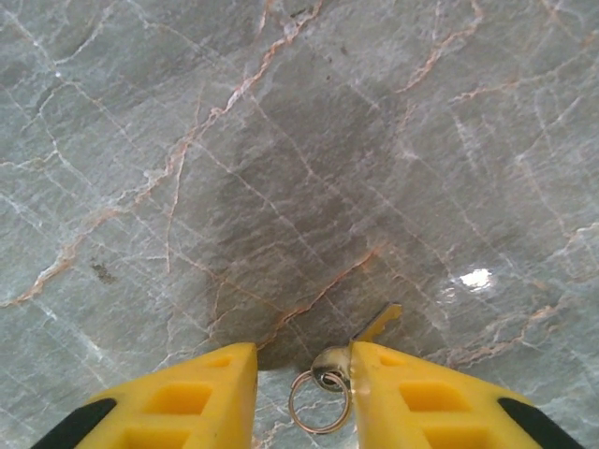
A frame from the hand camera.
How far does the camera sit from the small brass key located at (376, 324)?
approximately 92 mm

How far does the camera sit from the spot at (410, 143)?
approximately 81 mm

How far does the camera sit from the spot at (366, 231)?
approximately 87 mm

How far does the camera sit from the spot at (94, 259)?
approximately 93 mm

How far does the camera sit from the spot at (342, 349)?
approximately 94 mm

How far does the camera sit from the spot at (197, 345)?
approximately 97 mm

